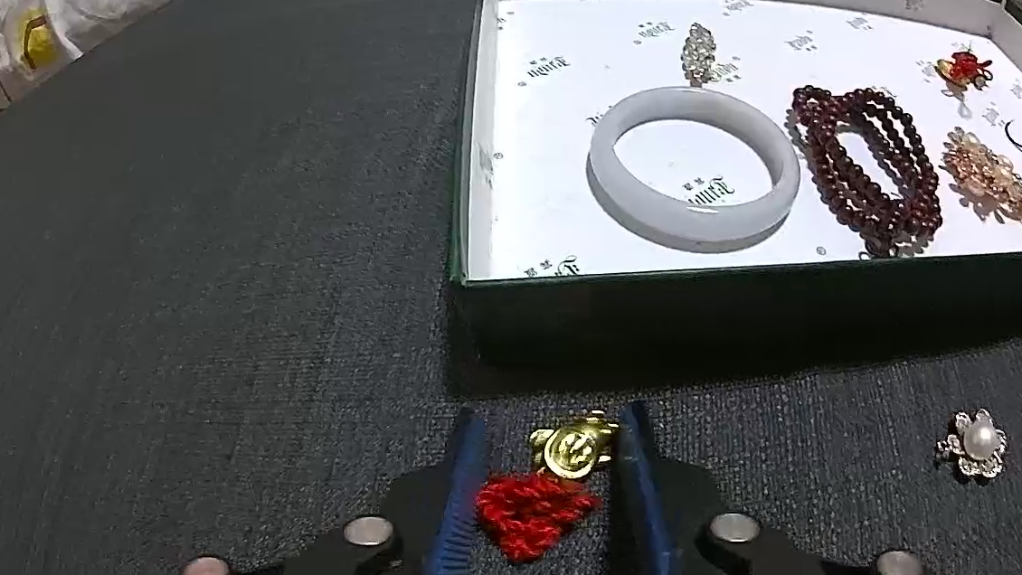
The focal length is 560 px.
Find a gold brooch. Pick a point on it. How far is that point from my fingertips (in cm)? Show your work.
Where the fingertips would meet: pixel (551, 431), depth ~ 13.1 cm
Gold brooch: pixel (582, 442), depth ~ 12.5 cm
Ahead = object depth - fingertip depth = 12.5 - 13.1 = -0.6 cm
Right of the fingertips ~ 0.7 cm
Down from the fingertips ~ 0.1 cm
Straight-line distance = sqrt(ahead**2 + right**2 + down**2) = sqrt((-0.6)**2 + 0.7**2 + 0.1**2) = 0.9 cm
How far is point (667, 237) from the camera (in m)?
0.157
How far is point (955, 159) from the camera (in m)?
0.175
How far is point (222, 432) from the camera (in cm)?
12.9
